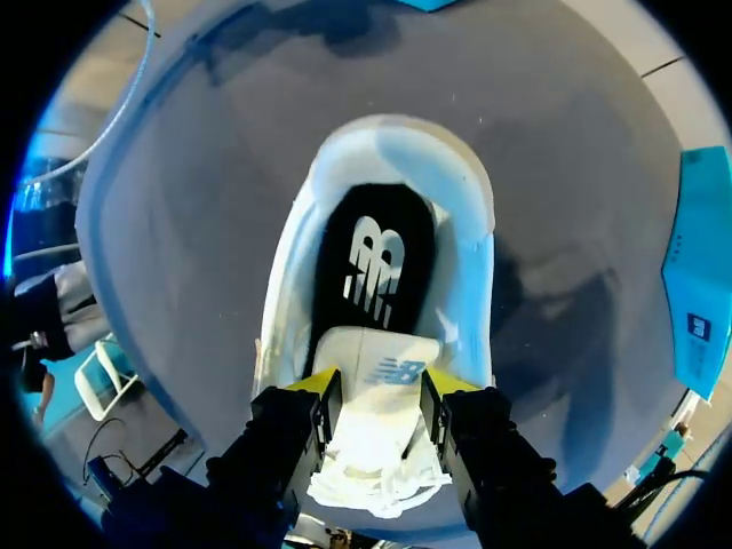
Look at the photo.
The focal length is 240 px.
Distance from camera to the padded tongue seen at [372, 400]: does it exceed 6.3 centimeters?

yes

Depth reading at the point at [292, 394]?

I'd estimate 7.9 centimeters.

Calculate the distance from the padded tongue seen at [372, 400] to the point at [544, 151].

My estimate is 22.1 centimeters.

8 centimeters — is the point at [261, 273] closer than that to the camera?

no

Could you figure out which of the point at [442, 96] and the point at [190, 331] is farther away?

The point at [190, 331].

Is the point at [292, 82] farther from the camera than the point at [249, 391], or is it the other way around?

The point at [249, 391].

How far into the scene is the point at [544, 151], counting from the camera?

Depth: 14.4 centimeters.

